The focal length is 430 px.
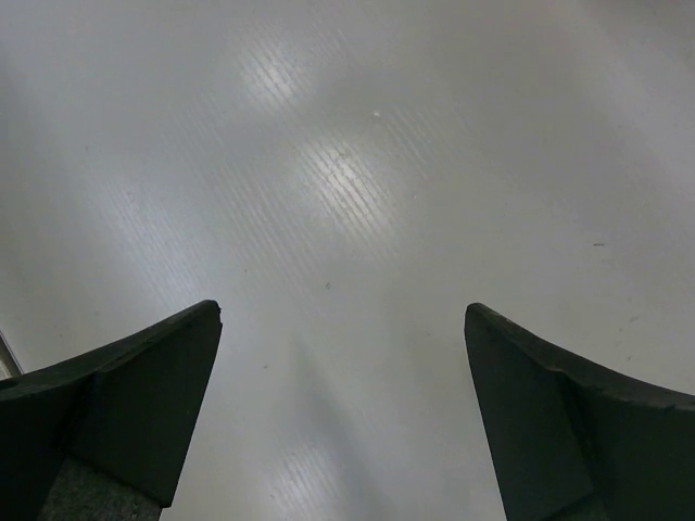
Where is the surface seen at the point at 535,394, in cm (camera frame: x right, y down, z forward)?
(3.8, 2.9, 9.1)

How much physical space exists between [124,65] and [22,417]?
0.931 feet

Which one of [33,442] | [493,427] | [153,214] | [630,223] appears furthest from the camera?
[153,214]

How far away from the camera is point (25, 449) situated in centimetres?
6.3

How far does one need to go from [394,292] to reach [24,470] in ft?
0.671

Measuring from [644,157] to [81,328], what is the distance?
0.360 m

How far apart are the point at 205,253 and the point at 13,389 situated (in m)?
0.197

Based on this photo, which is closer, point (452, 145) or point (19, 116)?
point (452, 145)

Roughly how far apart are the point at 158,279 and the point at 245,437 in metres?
0.112

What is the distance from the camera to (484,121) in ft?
0.844

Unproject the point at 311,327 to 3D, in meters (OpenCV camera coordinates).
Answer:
(-0.028, 0.042, 0.257)

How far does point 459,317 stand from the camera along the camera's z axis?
250mm

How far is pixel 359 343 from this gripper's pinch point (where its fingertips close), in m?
0.110

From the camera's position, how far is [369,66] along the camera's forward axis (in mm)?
265

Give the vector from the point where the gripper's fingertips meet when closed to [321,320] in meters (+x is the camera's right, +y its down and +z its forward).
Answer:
(-0.015, 0.019, 0.108)

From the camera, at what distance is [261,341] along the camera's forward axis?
0.259 metres

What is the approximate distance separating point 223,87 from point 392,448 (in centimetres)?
24.7

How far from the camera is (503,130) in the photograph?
25.6 centimetres

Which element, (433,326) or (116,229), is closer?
(433,326)

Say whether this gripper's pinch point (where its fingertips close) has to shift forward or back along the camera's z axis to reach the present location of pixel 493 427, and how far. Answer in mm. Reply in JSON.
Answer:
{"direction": "back", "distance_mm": 30}

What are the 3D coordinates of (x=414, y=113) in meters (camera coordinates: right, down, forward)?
(0.035, -0.088, 0.261)

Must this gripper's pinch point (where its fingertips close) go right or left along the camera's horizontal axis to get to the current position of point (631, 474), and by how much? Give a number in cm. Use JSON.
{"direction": "right", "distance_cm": 4.5}

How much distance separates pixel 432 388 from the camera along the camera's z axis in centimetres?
24.9

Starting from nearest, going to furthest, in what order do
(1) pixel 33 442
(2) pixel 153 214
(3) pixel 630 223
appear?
(1) pixel 33 442 → (3) pixel 630 223 → (2) pixel 153 214

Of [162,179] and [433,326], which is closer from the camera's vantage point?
[433,326]

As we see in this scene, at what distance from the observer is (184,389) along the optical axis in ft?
0.393

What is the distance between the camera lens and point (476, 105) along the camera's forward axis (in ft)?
0.847
